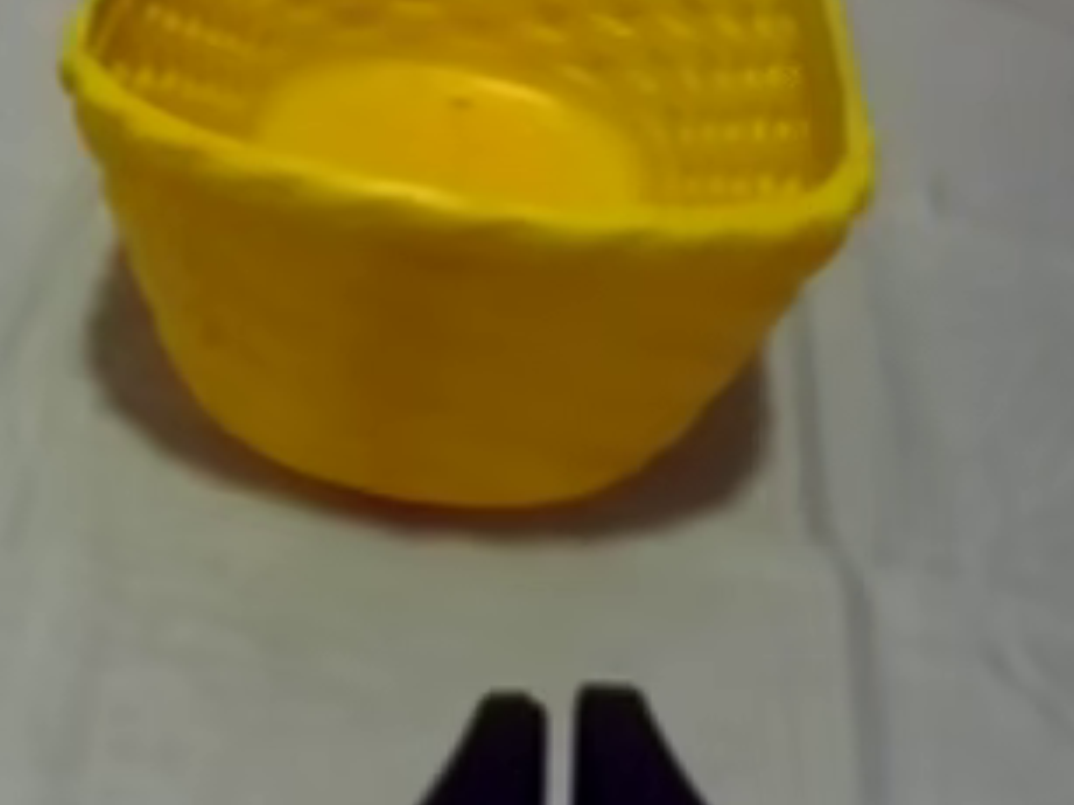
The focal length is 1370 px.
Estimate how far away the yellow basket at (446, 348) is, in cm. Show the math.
Physical span: about 16.6 cm
Edges: (99, 166), (876, 166)
Span in pixels = 876 - 99 = 777 px
Distance from the camera = focal length * physical span / span in pixels = 1370 * 16.6 / 777 = 29.3 cm
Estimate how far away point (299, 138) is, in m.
0.414
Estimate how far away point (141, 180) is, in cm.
25.7
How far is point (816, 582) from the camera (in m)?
0.352
